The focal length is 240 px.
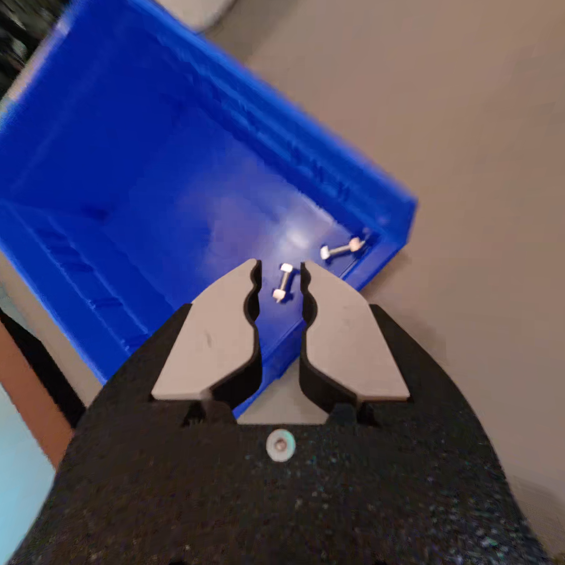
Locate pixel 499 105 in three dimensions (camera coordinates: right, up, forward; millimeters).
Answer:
(181, 148, 198)

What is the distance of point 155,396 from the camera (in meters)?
0.062

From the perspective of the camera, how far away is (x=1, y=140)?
19.1 centimetres

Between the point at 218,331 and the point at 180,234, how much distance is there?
0.709 ft

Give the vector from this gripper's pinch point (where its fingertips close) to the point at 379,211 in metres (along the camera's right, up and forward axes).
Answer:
(0.062, 0.034, 0.007)

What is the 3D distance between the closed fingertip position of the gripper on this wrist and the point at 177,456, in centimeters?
10.8

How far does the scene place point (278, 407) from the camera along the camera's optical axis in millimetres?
239

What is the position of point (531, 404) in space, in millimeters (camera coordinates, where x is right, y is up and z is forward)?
(198, -97, 189)

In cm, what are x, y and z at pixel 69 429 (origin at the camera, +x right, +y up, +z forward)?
(-24.9, -17.2, 27.7)

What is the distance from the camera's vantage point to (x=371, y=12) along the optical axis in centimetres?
22.5

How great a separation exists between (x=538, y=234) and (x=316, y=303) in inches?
8.63

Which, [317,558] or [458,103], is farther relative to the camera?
[458,103]

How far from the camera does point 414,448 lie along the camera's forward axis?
4.9 centimetres

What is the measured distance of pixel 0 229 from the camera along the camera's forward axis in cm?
19.5

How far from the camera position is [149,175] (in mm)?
275

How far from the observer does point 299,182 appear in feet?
0.695

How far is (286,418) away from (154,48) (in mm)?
367

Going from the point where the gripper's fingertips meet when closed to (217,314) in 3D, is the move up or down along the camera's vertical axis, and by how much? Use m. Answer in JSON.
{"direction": "down", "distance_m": 0.022}

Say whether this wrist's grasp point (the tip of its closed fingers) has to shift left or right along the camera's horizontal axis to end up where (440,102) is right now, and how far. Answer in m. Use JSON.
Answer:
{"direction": "right", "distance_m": 0.139}

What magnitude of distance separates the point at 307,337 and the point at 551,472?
26.1cm

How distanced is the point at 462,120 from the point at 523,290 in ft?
0.498

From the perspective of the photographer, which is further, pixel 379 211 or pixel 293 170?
pixel 293 170

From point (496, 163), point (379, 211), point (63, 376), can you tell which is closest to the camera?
point (379, 211)

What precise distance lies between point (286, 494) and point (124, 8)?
1.036ft

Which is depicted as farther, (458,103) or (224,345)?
(458,103)

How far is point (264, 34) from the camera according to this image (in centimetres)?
25.0

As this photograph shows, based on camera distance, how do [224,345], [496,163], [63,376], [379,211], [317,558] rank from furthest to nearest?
[63,376] > [496,163] > [379,211] > [224,345] > [317,558]
